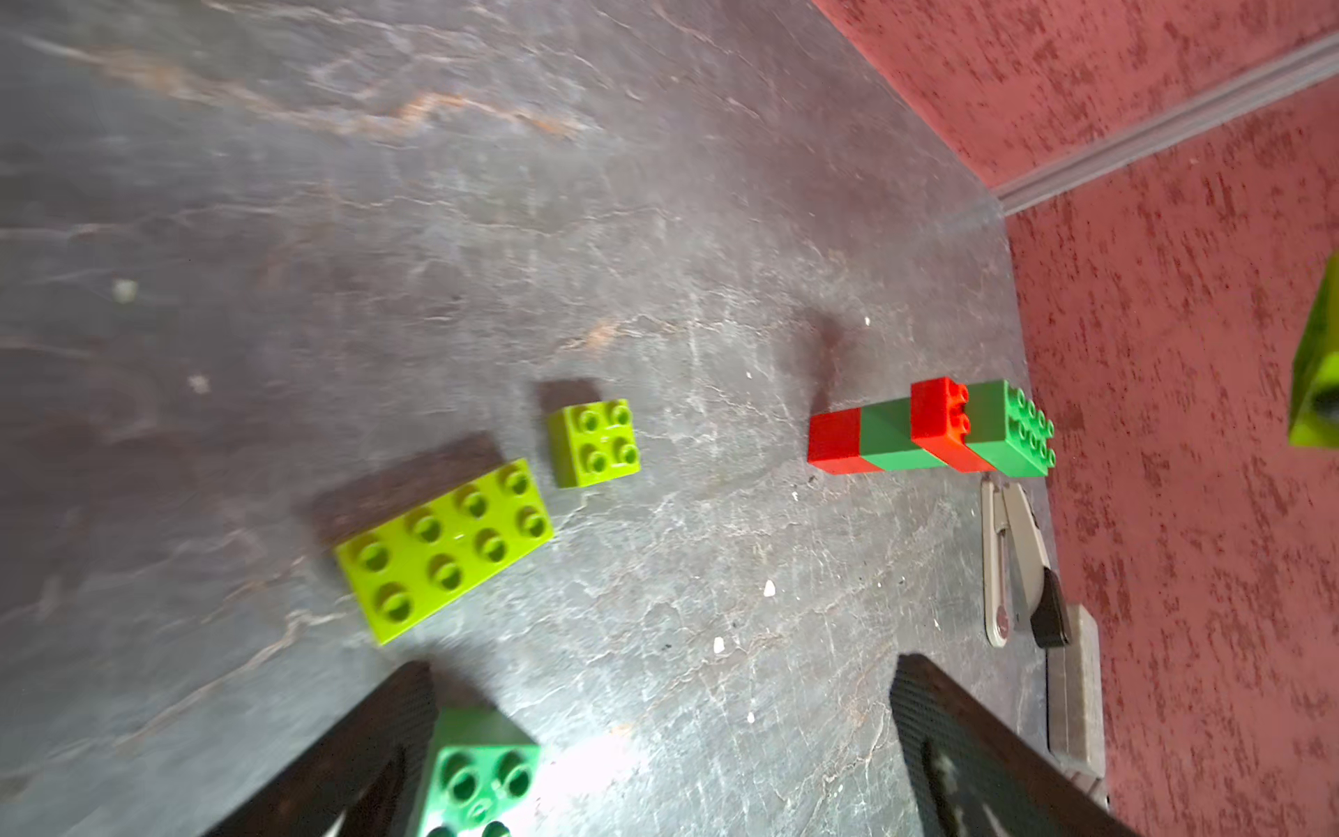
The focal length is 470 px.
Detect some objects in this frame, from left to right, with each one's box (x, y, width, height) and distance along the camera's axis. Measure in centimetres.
1. lime green toy brick: [335, 460, 218, 184]; 14.7 cm
2. green toy brick: [409, 709, 131, 128]; 13.5 cm
3. lime green toy brick: [548, 400, 93, 88]; 19.7 cm
4. red toy brick: [808, 408, 73, 66]; 31.1 cm
5. green toy brick: [859, 398, 86, 73]; 28.2 cm
6. red toy brick: [911, 377, 83, 95]; 24.6 cm
7. green toy brick: [965, 379, 91, 99]; 23.6 cm

